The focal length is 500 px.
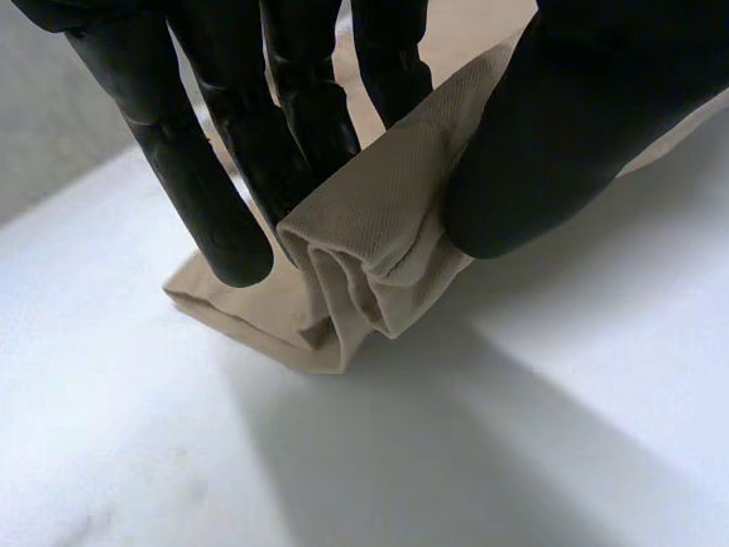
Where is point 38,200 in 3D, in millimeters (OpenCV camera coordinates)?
(-414, -93, 631)

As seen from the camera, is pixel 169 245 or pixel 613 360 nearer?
pixel 613 360

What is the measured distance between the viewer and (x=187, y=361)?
9.34 inches

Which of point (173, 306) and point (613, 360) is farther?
point (173, 306)

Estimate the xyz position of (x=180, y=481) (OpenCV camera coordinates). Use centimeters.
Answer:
(-7.0, 8.0, 18.8)

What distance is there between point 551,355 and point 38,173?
0.666m

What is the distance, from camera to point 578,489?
0.146 m

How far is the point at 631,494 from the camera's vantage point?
14.1 cm

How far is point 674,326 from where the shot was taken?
17.4cm

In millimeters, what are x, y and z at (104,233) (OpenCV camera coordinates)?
(-228, -35, 435)

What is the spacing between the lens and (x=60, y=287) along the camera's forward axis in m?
0.381

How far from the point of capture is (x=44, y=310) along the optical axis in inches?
14.20

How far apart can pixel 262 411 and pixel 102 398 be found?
100 millimetres

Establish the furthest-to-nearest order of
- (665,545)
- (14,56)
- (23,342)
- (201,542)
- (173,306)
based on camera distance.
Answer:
1. (14,56)
2. (23,342)
3. (173,306)
4. (201,542)
5. (665,545)

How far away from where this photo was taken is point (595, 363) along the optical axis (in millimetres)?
175

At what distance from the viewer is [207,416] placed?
20.8 cm

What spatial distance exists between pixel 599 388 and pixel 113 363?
23.3 centimetres

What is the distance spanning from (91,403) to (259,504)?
12.6 cm

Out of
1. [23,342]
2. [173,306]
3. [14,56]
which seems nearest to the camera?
[173,306]

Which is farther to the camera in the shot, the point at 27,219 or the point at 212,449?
the point at 27,219

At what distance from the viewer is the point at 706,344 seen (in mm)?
166

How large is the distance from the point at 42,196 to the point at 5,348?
1.201 feet
